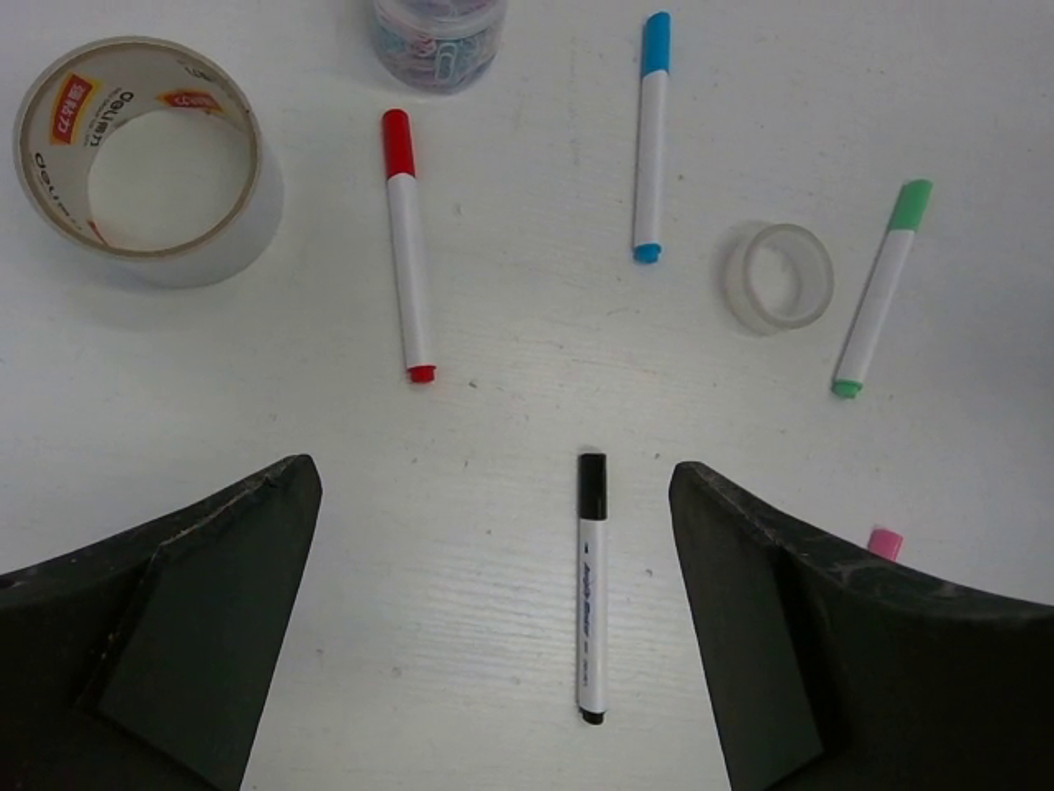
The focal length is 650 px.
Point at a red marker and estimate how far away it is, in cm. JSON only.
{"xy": [407, 234], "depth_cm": 28.7}
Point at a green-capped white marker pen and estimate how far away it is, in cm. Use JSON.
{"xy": [913, 201], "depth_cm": 33.4}
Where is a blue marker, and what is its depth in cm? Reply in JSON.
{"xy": [656, 32], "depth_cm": 31.2}
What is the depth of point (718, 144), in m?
0.324
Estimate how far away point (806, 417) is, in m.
0.325
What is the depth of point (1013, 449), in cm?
34.6
